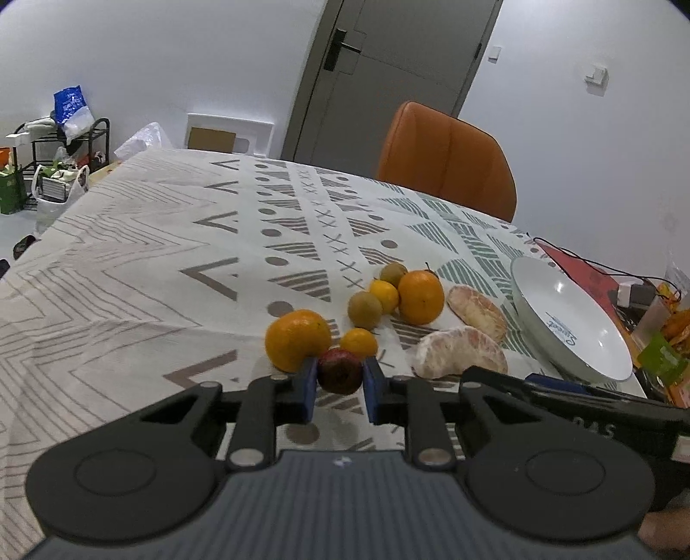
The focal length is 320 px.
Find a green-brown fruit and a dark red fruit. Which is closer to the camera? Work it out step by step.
Green-brown fruit: at (364, 311), depth ≈ 22.7 cm
Dark red fruit: at (339, 371), depth ≈ 13.5 cm
Depths: 13.5 < 22.7
Answer: dark red fruit
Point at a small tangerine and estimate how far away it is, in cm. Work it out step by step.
Location: (359, 342)
Edge pixels: (344, 334), (377, 352)
Apparent span = √((377 - 344)² + (352 - 334)²) = 38 px
True span ≈ 2.4 cm
Depth = focal length × true span / apparent span = 320 × 2.4 / 38 = 20.2 cm
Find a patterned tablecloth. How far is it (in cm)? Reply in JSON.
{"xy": [130, 276], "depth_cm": 19.4}
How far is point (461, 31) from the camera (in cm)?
124.0
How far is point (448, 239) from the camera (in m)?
0.409
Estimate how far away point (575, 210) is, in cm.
89.2
